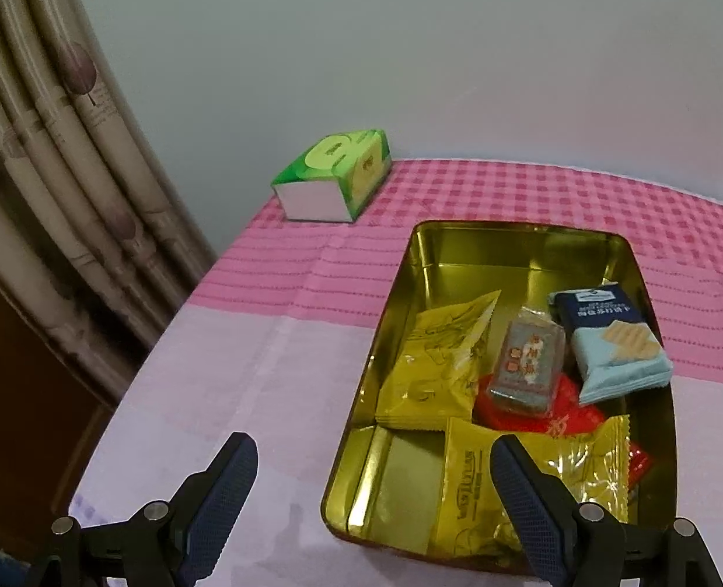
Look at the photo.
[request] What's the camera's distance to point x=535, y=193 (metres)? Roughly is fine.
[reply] 0.37 metres.
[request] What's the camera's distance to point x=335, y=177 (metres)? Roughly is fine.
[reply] 0.36 metres.
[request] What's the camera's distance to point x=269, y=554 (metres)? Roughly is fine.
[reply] 0.17 metres.
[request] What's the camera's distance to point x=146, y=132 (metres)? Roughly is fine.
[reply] 0.62 metres.
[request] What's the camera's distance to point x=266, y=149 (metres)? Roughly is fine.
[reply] 0.57 metres.
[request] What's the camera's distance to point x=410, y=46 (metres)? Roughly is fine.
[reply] 0.37 metres.
